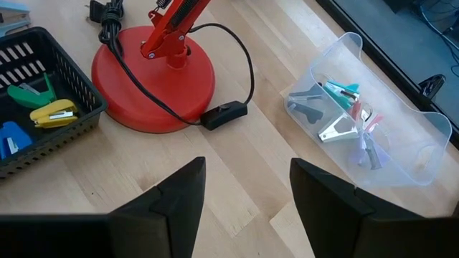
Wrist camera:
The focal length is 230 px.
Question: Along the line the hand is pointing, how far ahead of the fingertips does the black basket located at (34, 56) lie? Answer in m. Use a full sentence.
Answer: To be level with the black basket located at (34, 56), the gripper must still advance 0.158 m.

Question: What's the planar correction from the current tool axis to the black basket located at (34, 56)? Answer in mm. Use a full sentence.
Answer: To center the black basket located at (34, 56) on the tool axis, the gripper moves 216 mm left and 42 mm up.

